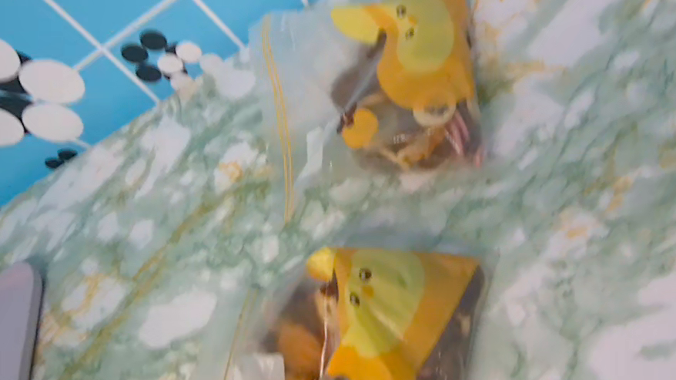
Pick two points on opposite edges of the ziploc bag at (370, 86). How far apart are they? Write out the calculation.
Real size ~ 12.4 cm
Opposite edges: (352, 5), (389, 172)
Size in the image = sqrt((389 - 352)**2 + (172 - 5)**2) = 171 px
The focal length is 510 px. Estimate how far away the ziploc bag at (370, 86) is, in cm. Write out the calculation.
Distance from the camera = focal length * real size / size in the image = 510 * 12.4 / 171 = 37.0 cm
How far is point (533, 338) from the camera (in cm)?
30.6
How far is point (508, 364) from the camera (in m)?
0.306
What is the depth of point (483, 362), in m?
0.313
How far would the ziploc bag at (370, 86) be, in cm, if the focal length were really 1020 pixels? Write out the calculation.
Distance from the camera = focal length * real size / size in the image = 1020 * 12.4 / 171 = 74.0 cm
